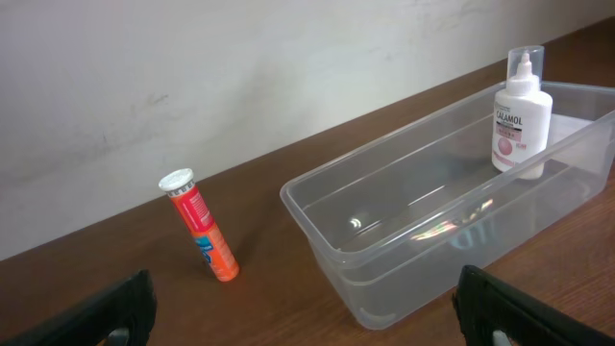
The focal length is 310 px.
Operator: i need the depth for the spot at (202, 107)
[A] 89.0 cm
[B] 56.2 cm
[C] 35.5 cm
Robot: [B]
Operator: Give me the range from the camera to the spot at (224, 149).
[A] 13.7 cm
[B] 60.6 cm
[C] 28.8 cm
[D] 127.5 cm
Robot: [B]
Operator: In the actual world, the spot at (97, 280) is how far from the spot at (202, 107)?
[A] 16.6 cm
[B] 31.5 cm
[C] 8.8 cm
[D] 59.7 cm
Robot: [B]
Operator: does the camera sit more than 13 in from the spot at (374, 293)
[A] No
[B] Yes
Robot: [A]
